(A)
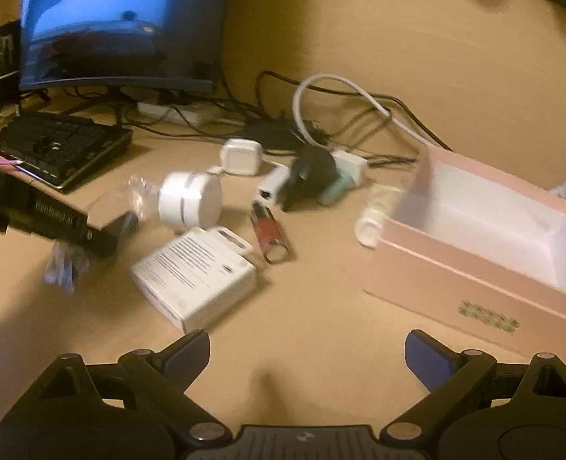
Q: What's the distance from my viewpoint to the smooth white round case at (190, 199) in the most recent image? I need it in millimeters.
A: 269
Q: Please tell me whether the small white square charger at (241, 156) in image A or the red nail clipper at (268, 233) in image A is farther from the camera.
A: small white square charger
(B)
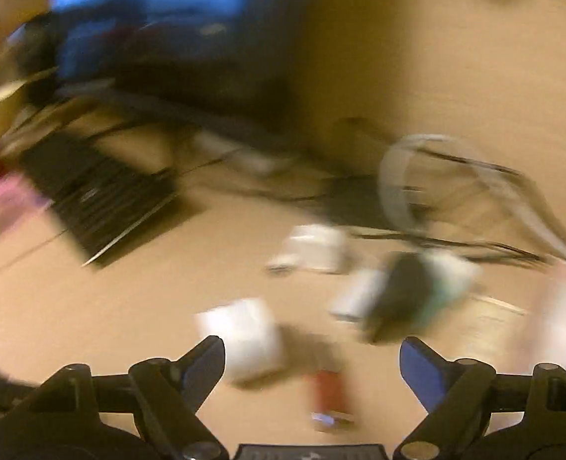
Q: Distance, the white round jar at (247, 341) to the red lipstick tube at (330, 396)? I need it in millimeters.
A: 69
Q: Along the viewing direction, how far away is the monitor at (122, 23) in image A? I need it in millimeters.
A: 420
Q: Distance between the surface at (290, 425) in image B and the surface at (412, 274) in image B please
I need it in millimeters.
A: 150
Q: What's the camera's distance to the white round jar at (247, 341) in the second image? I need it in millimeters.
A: 233
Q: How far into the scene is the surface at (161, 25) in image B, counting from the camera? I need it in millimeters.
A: 426
